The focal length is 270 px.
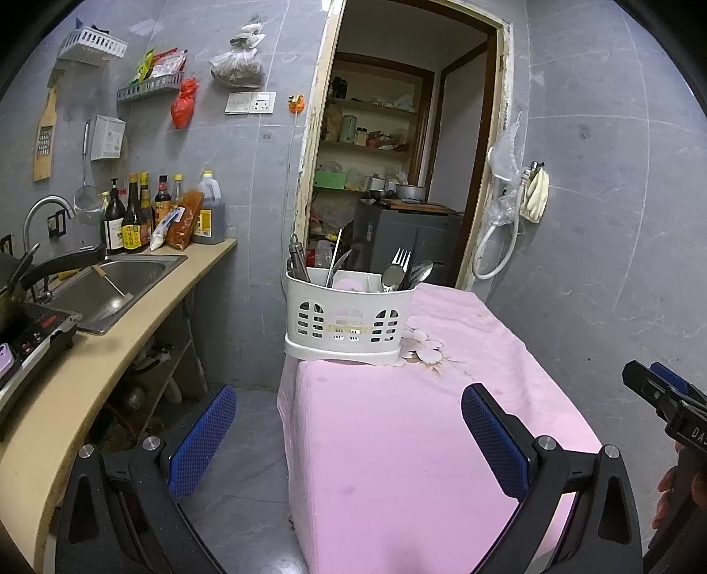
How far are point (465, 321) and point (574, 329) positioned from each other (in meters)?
0.414

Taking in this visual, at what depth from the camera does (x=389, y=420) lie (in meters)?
0.323

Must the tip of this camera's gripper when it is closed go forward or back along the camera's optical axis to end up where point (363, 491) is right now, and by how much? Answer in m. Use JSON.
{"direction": "forward", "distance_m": 0.099}

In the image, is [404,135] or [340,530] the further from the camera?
[404,135]

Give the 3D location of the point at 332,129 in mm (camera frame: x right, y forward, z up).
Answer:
(-136, 1795, 1395)

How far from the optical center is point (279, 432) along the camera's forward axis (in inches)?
41.39

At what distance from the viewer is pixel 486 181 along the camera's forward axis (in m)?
0.908

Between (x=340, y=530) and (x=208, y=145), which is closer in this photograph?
(x=340, y=530)

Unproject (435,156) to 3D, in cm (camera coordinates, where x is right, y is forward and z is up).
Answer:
(64.1, 174.9, 114.5)

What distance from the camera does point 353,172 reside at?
2035 millimetres

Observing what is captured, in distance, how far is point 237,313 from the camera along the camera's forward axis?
1.039m

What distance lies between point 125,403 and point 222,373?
0.621 meters

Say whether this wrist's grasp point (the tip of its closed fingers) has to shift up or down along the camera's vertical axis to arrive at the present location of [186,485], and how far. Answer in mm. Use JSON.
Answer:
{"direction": "down", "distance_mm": 20}

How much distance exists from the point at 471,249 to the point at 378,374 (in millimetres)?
866

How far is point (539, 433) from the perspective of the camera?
0.307m

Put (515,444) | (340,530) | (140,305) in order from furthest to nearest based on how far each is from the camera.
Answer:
(140,305) → (340,530) → (515,444)

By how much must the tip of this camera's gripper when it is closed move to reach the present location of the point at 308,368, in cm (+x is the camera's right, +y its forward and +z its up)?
(-6.1, 26.4, -5.4)

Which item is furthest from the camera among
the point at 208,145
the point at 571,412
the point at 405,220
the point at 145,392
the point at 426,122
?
the point at 426,122

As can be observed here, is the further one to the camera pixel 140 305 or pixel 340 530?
pixel 140 305

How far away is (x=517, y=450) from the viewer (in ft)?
0.208

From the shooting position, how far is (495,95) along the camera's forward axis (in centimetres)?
73.9

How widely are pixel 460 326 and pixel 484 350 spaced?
0.300 feet

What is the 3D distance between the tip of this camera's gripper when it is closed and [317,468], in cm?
18.0

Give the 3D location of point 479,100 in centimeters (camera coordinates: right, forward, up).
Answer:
(73.8, 108.3, 118.3)

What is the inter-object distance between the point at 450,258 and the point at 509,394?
1.176 meters

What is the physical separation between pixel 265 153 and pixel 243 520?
1245mm

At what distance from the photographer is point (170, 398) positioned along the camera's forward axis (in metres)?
1.014
